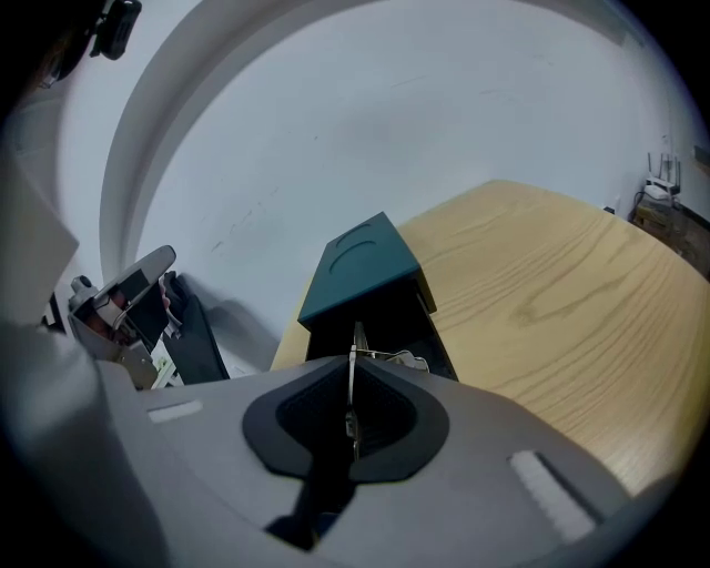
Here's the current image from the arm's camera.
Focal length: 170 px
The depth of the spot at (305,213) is 390 millimeters.
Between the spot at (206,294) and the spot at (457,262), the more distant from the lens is the spot at (206,294).
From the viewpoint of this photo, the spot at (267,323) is 608 millimeters away.
